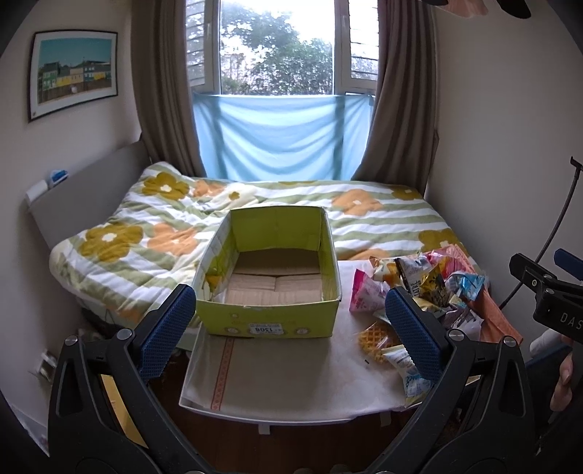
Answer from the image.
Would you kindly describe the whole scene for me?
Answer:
This is a bedroom with a bed under a bright window, a framed picture on the left wall and long curtains at either side of the glass. In front of the bed is a pale table holding an open, empty box and a pile of colourful packets. Dark gripper parts show along the lower edge of the view.
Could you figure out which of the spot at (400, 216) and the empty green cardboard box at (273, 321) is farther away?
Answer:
The spot at (400, 216)
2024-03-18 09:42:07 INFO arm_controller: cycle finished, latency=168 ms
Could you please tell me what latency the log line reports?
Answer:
168 ms
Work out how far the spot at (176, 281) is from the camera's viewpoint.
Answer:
Approximately 71.6 centimeters
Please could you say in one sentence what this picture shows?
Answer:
It shows a robot's view of a bedroom, with an empty box and a heap of shiny packets on a table in front of a bed.
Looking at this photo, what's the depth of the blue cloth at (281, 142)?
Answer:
Approximately 148.2 centimeters
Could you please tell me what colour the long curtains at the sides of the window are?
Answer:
The long curtains are a dark greyish brown.
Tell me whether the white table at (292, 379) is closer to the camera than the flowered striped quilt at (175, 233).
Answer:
Yes
